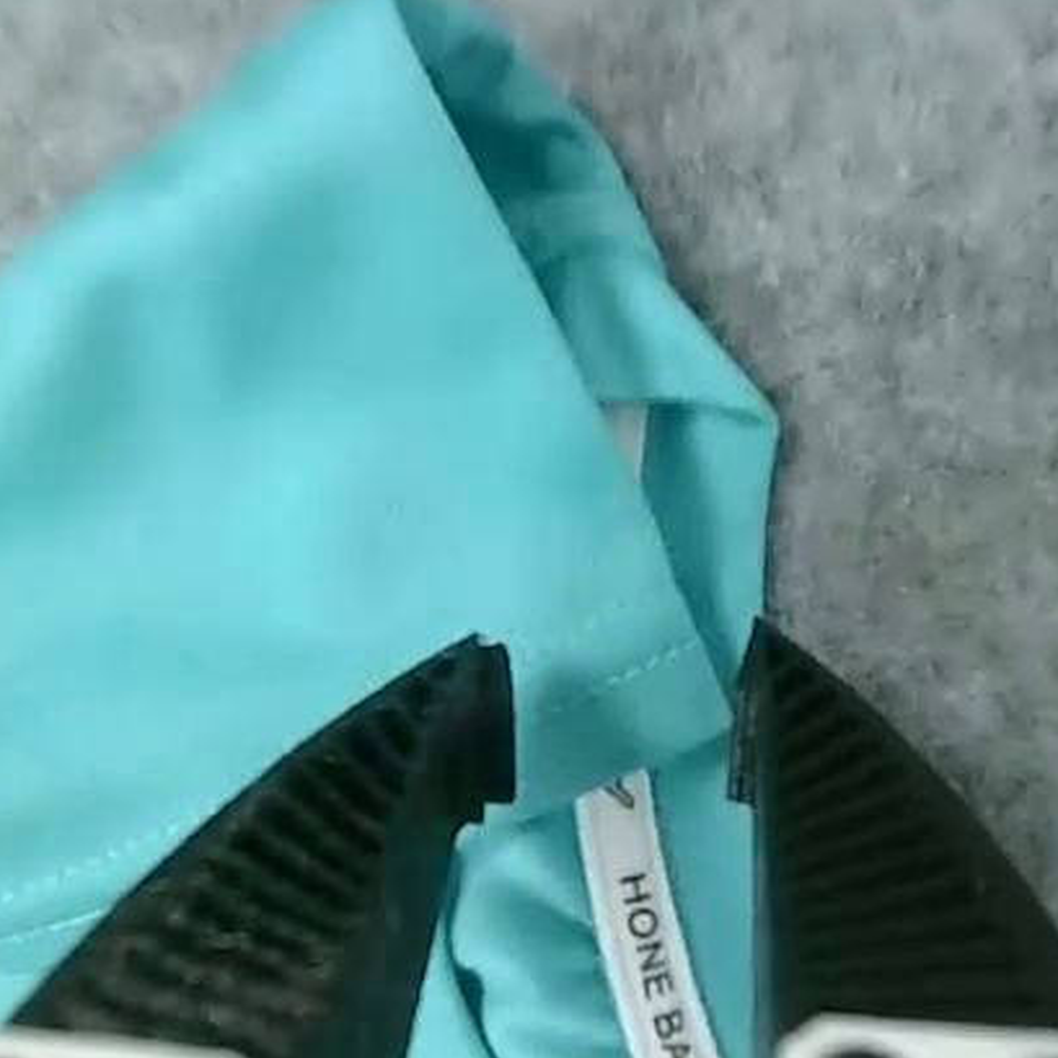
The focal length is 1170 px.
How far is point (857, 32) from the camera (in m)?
0.140
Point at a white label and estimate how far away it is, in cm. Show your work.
Pixel: (655, 984)
Edge pixels: (613, 1003), (693, 980)
Size in pixels = √((693 − 613)² + (1003 − 980)²) = 83 px
Real size ≈ 1.0 cm
Depth = focal length × real size ÷ size in pixels = 1170 × 1.0 ÷ 83 = 14.1 cm
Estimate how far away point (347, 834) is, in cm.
10.2
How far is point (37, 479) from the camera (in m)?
0.145
